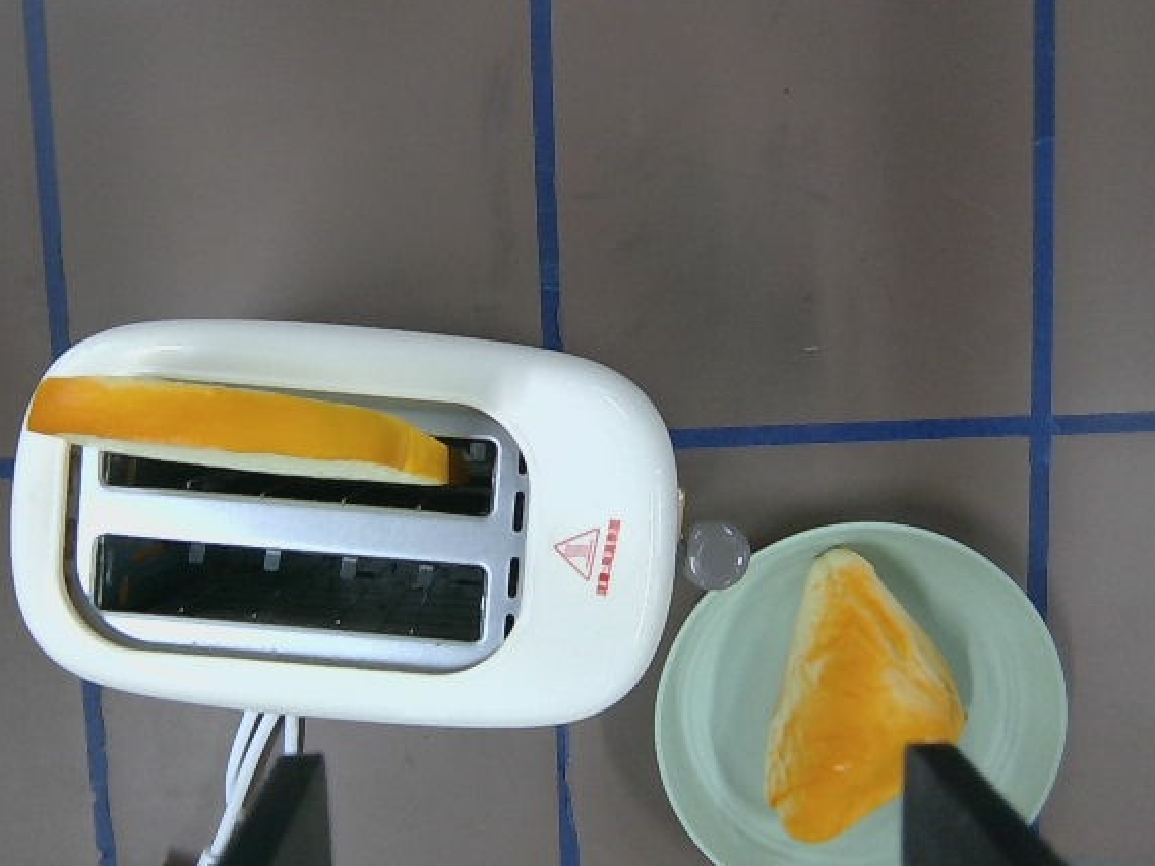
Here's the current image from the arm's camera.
**How wide does the hand have to open to take the small grey knob at (712, 549)? Tell me briefly.**
Looks like 2.3 cm.

**Depth estimate for the small grey knob at (712, 549), please. Tell me briefly.**
I'd say 31.9 cm.

